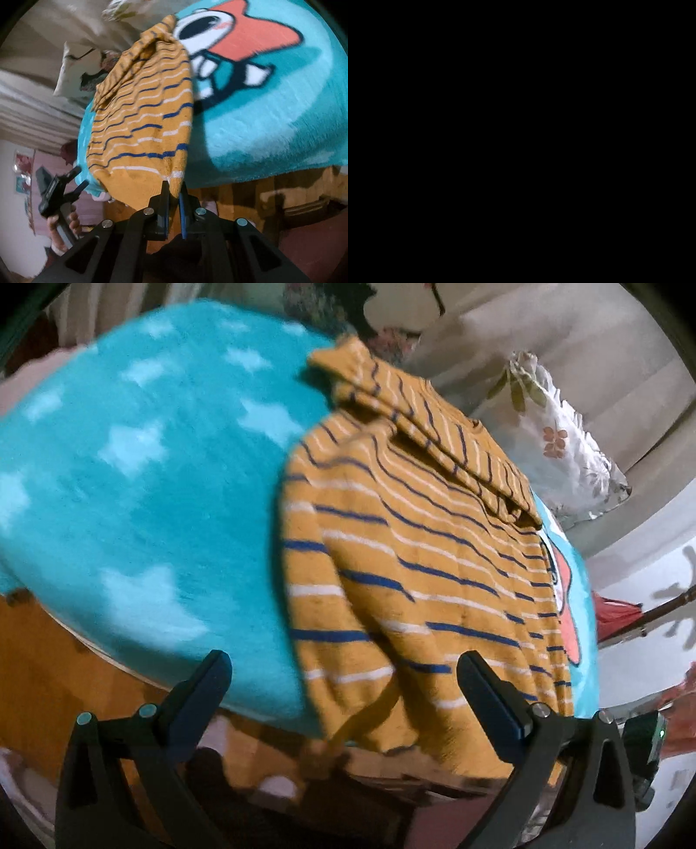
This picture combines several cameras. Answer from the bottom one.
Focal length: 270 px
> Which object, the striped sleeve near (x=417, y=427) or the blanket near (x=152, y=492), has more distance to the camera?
the striped sleeve
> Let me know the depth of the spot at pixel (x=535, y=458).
about 17.0in
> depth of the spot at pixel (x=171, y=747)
about 2.0in
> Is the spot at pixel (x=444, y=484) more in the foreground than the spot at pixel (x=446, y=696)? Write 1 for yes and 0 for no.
0
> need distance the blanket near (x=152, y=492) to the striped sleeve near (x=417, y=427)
about 9.4in
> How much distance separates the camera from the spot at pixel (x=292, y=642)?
about 5.2in
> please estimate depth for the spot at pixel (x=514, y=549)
about 11.2in
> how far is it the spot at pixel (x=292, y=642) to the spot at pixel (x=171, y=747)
about 3.4in
